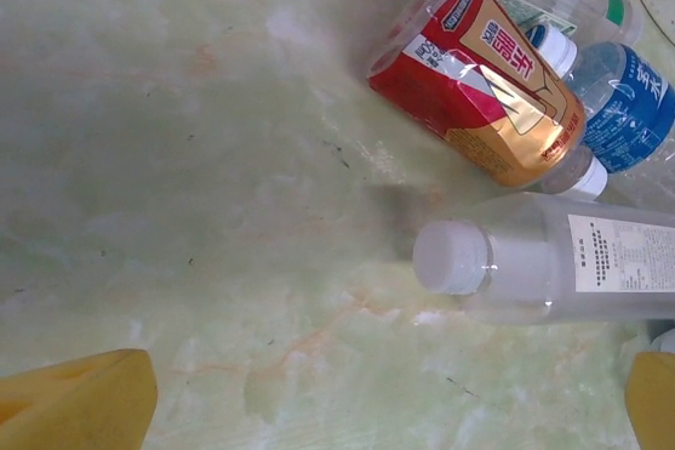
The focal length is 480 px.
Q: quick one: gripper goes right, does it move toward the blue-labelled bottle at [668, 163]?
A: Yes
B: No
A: A
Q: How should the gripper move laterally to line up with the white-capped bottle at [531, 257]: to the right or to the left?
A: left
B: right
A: B
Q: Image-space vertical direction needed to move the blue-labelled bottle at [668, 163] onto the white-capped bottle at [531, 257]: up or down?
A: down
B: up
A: A
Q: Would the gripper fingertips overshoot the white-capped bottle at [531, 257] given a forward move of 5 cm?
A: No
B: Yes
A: A
